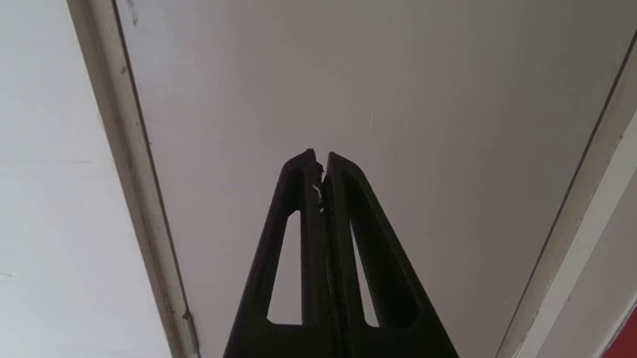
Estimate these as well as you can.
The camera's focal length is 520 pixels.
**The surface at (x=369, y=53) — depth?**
The camera is 54.2 centimeters from the surface at (x=369, y=53).

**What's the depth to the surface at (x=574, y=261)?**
The camera is 70.3 centimeters from the surface at (x=574, y=261).

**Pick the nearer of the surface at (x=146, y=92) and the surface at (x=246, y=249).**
Should be the surface at (x=146, y=92).

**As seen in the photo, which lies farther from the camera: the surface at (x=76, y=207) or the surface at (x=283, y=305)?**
My answer is the surface at (x=283, y=305).

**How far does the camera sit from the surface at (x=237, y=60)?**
Approximately 54.5 centimeters.

